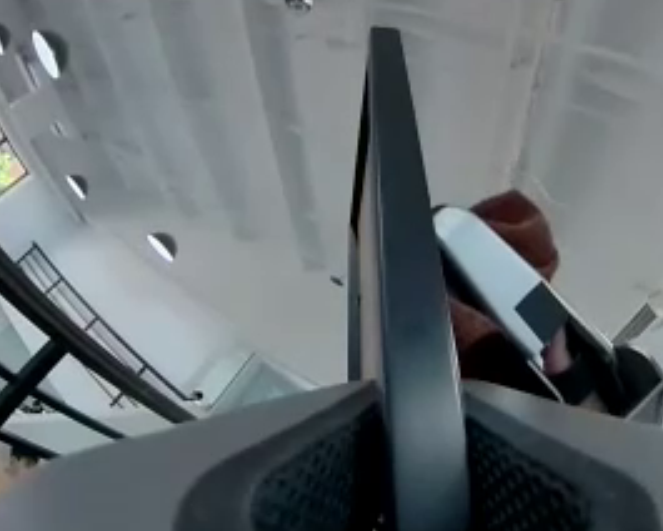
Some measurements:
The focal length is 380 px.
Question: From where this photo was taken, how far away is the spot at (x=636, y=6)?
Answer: The spot at (x=636, y=6) sits about 136.2 cm away.

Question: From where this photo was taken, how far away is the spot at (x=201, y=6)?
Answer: The spot at (x=201, y=6) sits about 353.8 cm away.

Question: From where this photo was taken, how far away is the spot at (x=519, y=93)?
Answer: The spot at (x=519, y=93) sits about 218.3 cm away.

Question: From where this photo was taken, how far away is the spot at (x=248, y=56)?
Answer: The spot at (x=248, y=56) sits about 365.2 cm away.

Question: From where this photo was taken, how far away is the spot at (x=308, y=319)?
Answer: The spot at (x=308, y=319) sits about 629.2 cm away.

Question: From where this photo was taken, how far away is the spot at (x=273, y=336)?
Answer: The spot at (x=273, y=336) sits about 631.0 cm away.

